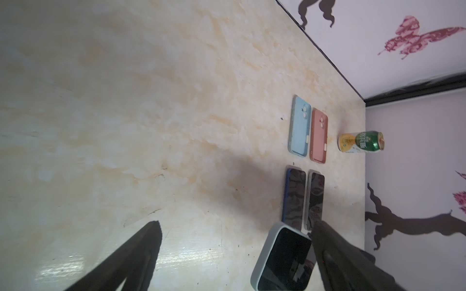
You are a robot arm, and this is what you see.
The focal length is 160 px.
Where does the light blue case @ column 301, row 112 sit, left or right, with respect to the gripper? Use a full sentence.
For alignment with the light blue case @ column 301, row 112, the direction of travel is right.
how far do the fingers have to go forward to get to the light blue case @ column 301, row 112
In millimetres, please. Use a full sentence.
In the pointing direction, the distance still to close between the jaws and the light blue case @ column 301, row 112 is 384 millimetres.
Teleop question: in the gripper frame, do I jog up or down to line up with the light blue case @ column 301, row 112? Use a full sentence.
For pointing at the light blue case @ column 301, row 112, the required vertical shift in the end effector's frame is down.
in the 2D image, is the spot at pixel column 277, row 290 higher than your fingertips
No.
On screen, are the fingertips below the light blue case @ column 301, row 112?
Yes.
